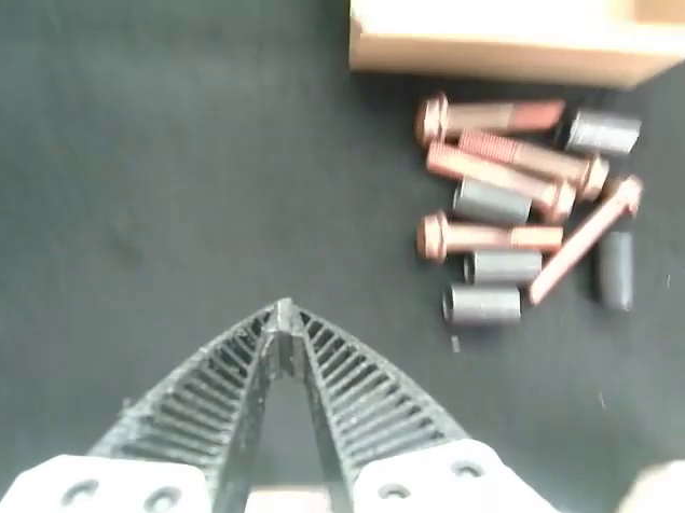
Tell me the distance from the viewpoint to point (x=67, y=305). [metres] 0.21 m.
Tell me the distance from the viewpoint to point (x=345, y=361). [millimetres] 103 mm.
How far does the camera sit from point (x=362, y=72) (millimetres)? 222 mm.
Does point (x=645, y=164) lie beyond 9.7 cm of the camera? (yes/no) Yes.
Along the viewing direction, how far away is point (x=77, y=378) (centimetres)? 22 cm.
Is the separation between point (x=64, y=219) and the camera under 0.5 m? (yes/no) Yes.
